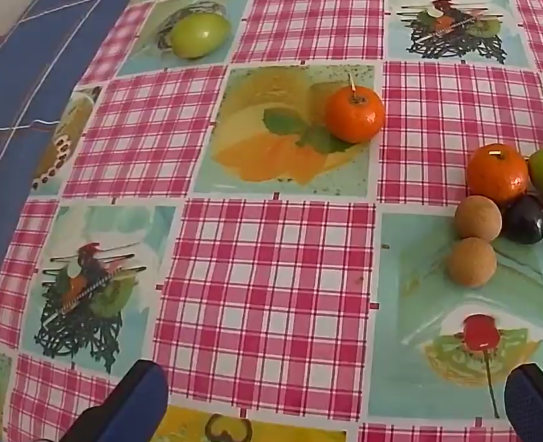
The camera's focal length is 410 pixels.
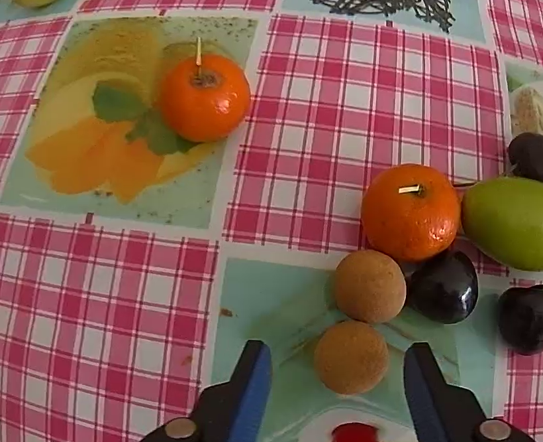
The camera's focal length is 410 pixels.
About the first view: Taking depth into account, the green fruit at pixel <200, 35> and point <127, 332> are 22.8 cm apart.
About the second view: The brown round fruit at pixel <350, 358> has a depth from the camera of 12.3 cm.
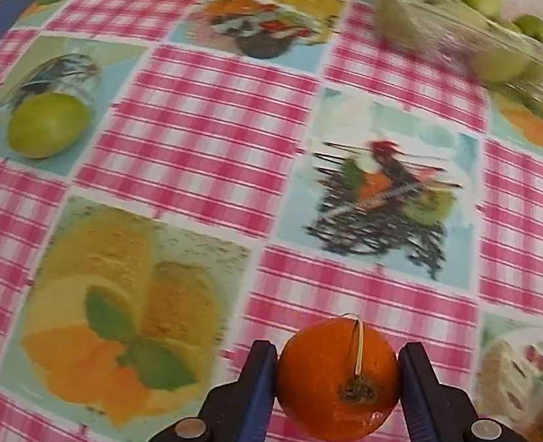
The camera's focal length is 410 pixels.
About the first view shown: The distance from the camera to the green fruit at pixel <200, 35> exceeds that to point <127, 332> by 7.2 cm.
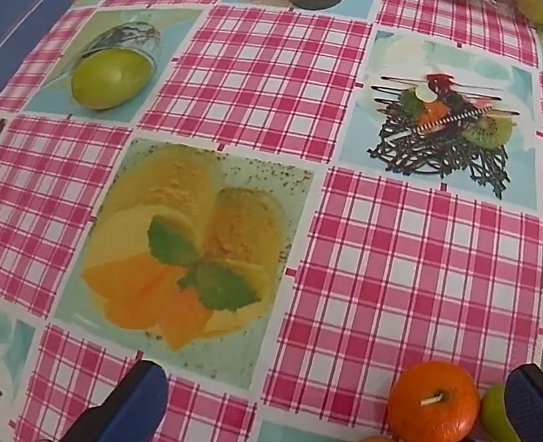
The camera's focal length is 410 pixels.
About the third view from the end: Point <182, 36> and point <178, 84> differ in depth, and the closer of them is point <178, 84>.
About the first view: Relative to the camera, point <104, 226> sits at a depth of 27.2 cm.
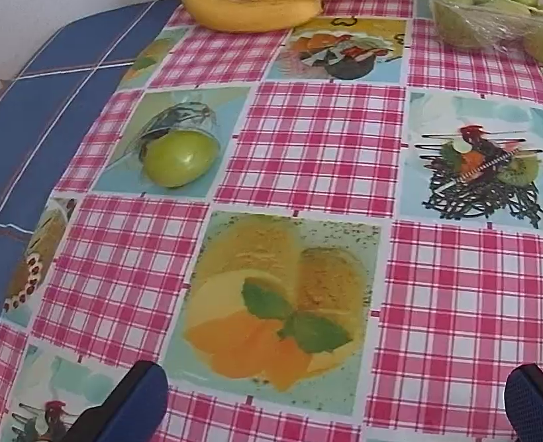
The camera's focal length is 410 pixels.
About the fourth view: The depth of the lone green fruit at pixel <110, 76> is 22.5 cm.
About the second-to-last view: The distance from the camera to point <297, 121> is 22.3 cm.
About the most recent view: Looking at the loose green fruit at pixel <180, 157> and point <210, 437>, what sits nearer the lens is point <210, 437>.
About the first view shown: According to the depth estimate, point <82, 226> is 27.7 cm from the camera.
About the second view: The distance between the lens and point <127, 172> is 16.9 cm.
